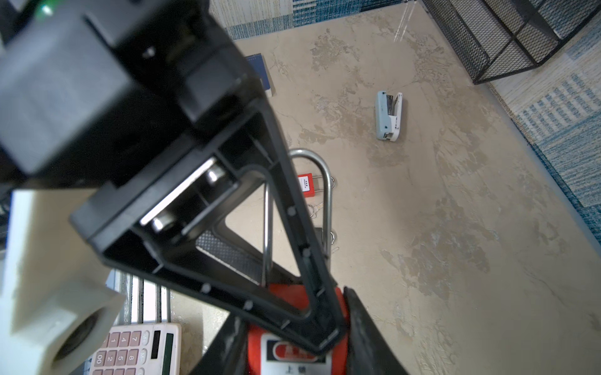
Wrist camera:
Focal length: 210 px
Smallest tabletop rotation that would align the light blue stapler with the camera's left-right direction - 85°
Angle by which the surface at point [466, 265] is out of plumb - 90°
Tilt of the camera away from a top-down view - 21°
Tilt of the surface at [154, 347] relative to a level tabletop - 8°
